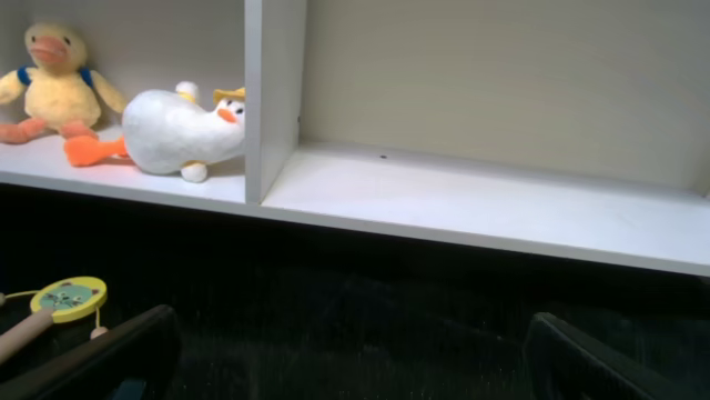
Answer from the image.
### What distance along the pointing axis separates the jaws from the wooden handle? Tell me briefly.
Approx. 8.1 centimetres.

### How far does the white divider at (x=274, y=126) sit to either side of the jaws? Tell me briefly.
8.9 centimetres to the left.

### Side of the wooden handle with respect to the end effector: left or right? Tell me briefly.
The answer is left.

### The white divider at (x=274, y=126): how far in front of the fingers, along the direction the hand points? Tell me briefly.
Estimated 24.2 centimetres.

